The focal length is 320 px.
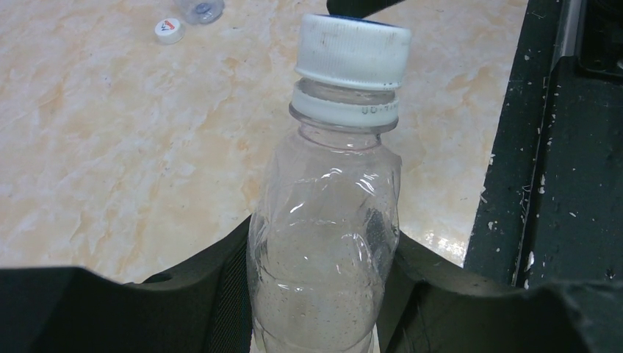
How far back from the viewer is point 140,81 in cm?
35.3

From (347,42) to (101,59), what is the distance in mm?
414

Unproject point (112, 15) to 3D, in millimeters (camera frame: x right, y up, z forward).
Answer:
(-272, 215, 418)

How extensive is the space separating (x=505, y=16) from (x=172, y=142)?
1.218ft

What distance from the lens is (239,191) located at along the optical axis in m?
0.275

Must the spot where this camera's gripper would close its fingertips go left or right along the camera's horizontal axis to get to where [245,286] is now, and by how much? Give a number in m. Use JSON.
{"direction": "left", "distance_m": 0.024}

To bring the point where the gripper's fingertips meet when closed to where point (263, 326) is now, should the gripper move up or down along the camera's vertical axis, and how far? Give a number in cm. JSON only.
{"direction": "down", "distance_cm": 2.8}

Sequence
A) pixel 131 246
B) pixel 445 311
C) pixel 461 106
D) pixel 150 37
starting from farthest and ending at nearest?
pixel 150 37 → pixel 461 106 → pixel 131 246 → pixel 445 311

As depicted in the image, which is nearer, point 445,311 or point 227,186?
point 445,311

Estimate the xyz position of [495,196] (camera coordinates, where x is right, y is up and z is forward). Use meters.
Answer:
(0.150, -0.017, 0.265)

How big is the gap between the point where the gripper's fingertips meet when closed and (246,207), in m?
0.133

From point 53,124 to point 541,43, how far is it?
533 mm

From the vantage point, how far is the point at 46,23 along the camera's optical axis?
0.427 meters

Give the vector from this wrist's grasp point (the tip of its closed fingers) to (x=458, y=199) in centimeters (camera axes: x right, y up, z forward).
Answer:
(11.3, 0.1, 10.2)

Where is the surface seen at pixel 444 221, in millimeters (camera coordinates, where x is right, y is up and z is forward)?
(99, -35, 244)

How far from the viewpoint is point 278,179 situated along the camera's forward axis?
3.87 inches

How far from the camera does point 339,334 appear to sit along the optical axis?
93 millimetres

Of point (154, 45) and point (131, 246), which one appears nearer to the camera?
point (131, 246)

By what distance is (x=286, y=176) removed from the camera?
0.316ft

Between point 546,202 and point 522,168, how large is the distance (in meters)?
0.043

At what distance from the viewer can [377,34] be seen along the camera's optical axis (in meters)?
0.081

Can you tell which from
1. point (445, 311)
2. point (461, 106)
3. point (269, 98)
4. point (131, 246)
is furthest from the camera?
point (269, 98)

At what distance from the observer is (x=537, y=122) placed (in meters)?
0.292

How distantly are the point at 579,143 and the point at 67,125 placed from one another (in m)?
0.490

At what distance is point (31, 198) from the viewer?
11.68 inches

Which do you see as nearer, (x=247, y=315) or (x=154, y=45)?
(x=247, y=315)

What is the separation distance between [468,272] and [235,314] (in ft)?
0.218
